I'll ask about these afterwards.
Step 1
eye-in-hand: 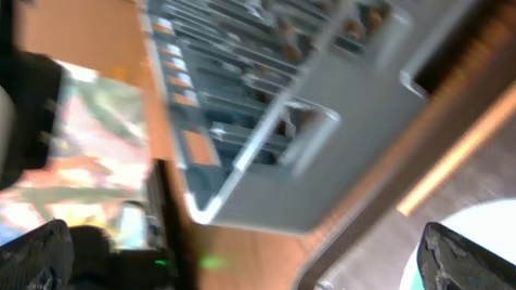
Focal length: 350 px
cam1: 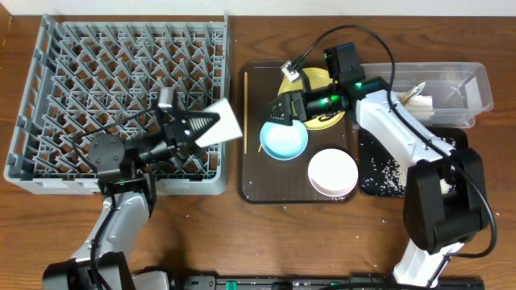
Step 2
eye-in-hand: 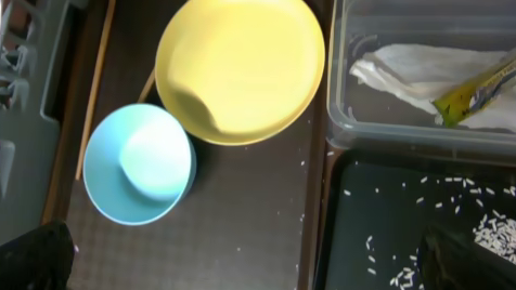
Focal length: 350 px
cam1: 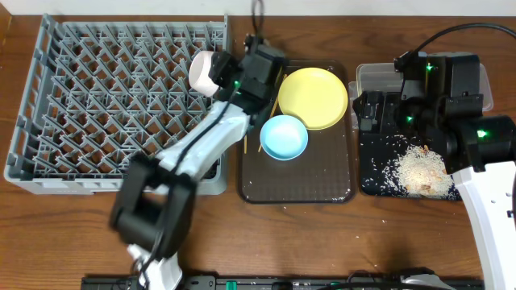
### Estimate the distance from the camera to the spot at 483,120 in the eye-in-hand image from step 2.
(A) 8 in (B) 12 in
B

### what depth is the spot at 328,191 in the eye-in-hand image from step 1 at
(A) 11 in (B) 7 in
A

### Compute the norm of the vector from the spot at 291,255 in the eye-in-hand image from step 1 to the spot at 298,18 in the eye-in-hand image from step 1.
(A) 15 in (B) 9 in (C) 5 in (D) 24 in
B

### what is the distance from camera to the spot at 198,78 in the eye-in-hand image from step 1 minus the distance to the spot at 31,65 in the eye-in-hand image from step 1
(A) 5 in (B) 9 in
B

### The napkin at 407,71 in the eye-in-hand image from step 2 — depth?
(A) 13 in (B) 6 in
A

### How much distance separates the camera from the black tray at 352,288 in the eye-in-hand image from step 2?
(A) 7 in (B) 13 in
B

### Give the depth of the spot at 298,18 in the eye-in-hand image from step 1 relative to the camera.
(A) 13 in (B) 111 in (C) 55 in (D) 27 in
A

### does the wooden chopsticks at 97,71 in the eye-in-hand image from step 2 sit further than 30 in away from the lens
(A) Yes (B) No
B

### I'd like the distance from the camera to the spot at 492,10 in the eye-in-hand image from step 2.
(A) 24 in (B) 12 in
B

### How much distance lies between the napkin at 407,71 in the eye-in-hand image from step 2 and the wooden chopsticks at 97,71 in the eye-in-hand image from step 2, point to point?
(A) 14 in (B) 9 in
A

